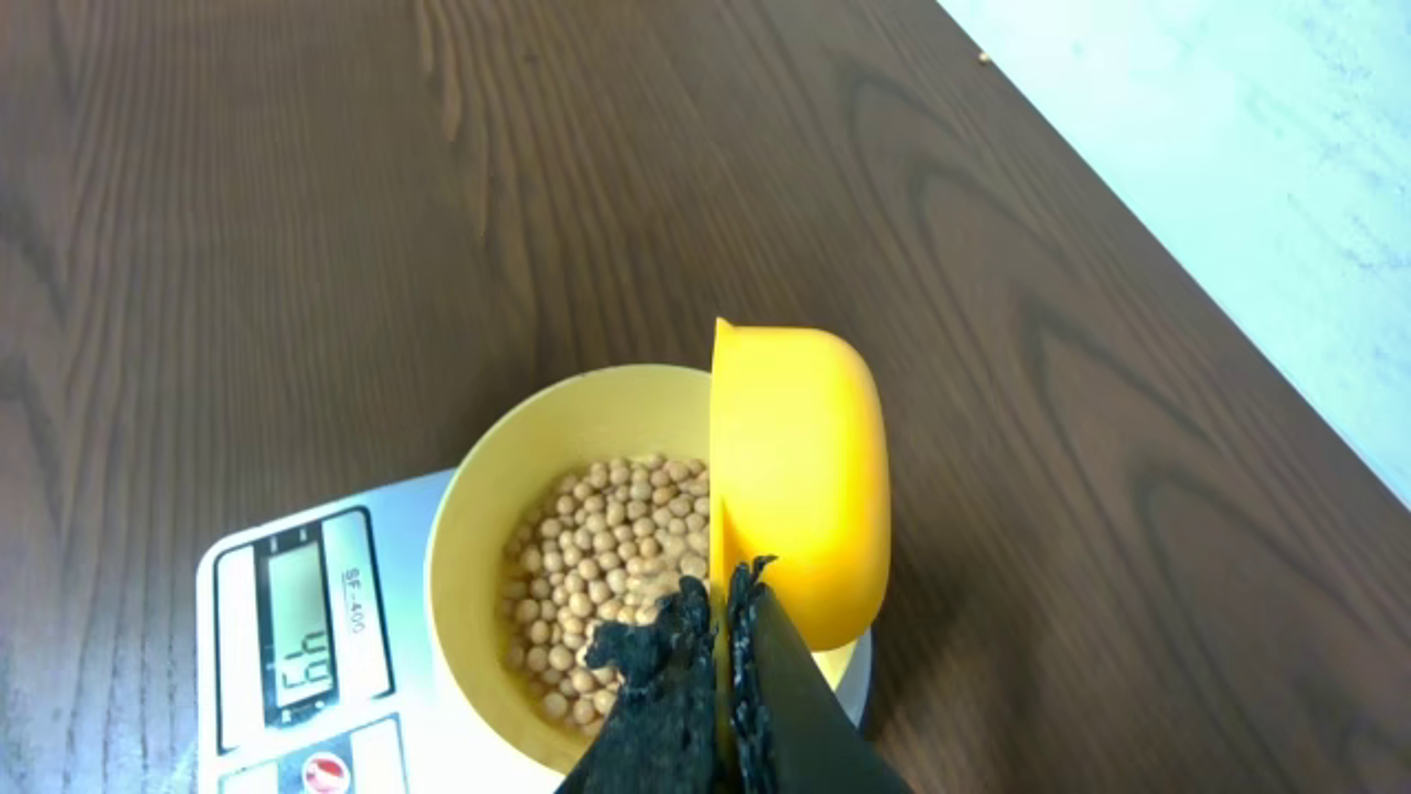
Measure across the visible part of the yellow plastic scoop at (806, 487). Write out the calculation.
True span ≈ 3.1 cm
Edges: (713, 487), (887, 487)
Span in pixels = 887 - 713 = 174 px
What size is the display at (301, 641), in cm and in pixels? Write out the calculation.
True span ≈ 5.1 cm
Edges: (296, 548), (304, 698)
Span in pixels = √((304 - 296)² + (698 - 548)²) = 150 px
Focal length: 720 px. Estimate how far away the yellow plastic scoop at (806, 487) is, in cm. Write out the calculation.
Depth = focal length × true span / span in pixels = 720 × 3.1 / 174 = 12.8 cm
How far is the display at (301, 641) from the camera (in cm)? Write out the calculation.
Depth = focal length × true span / span in pixels = 720 × 5.1 / 150 = 24.5 cm
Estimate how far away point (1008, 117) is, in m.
0.441
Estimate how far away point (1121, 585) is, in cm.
29.1
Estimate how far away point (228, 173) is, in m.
0.362
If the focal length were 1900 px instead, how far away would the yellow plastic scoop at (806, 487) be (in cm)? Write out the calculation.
Depth = focal length × true span / span in pixels = 1900 × 3.1 / 174 = 33.9 cm
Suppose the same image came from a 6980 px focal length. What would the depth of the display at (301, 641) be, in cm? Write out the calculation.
Depth = focal length × true span / span in pixels = 6980 × 5.1 / 150 = 237.3 cm
